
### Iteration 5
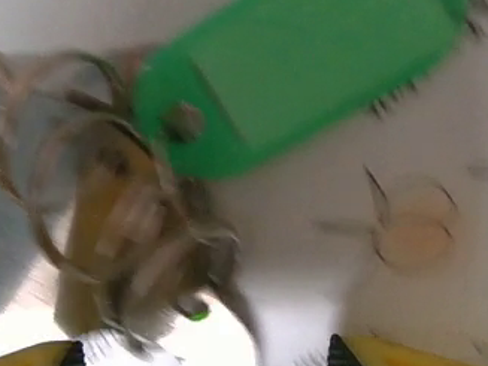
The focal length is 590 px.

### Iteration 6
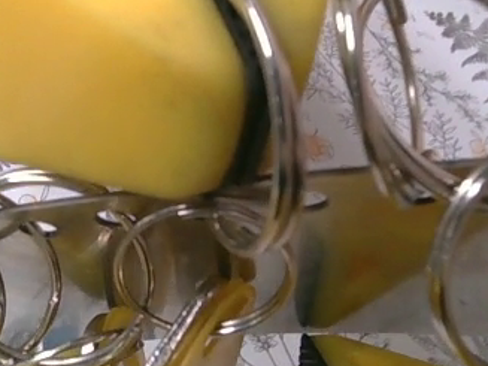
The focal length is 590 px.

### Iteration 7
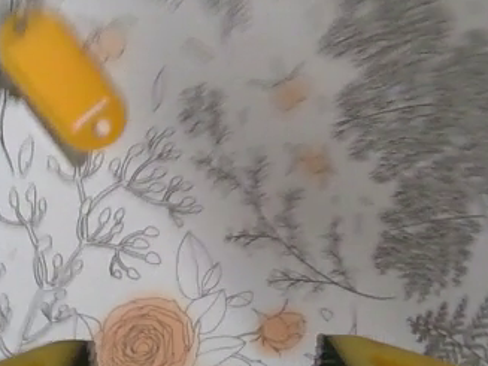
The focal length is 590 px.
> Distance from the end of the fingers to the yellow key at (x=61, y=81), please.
11.1 cm.
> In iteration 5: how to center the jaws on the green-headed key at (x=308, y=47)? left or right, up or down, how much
1.4 cm to the right and 4.9 cm up.
